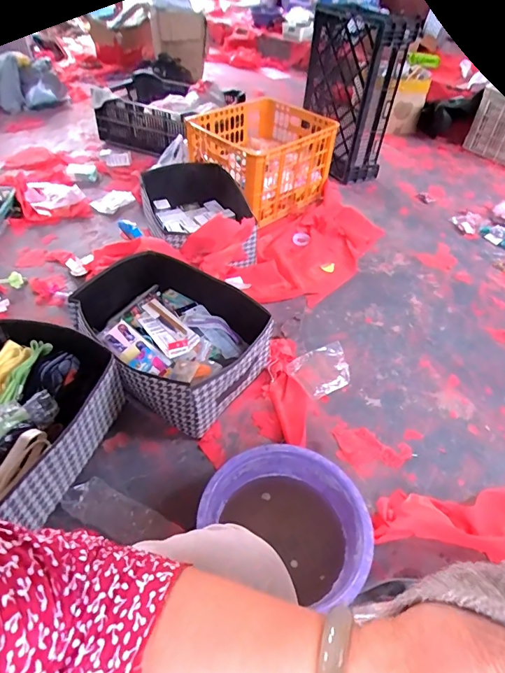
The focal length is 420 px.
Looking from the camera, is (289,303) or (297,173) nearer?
(289,303)

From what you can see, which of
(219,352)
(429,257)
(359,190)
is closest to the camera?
(219,352)

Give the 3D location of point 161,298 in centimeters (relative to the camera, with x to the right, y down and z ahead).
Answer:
(-25.0, -10.5, 115.5)

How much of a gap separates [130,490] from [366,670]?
2.388 ft

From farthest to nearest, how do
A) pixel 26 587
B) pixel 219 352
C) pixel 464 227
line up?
pixel 464 227
pixel 219 352
pixel 26 587

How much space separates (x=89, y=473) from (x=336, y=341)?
2.223 ft

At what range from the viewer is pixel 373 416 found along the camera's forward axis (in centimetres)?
101.4

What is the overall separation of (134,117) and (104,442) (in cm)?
157.5

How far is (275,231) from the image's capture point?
59.75 inches

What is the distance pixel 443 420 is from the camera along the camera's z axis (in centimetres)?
101.9

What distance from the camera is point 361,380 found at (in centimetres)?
109.5

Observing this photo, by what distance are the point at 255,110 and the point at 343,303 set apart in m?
1.004

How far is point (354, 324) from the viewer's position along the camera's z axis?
48.86 inches

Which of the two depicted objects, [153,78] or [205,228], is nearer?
[205,228]

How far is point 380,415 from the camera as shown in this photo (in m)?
1.024

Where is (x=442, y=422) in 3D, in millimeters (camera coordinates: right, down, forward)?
(462, 209, 1016)

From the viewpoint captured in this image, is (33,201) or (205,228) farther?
(33,201)

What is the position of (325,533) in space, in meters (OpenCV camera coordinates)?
(0.136, 0.367, 0.779)

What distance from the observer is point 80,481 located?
0.848 metres

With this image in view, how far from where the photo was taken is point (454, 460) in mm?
950

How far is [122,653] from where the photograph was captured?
0.755 feet

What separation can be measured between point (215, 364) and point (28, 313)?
630 mm

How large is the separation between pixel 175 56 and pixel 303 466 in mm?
2374
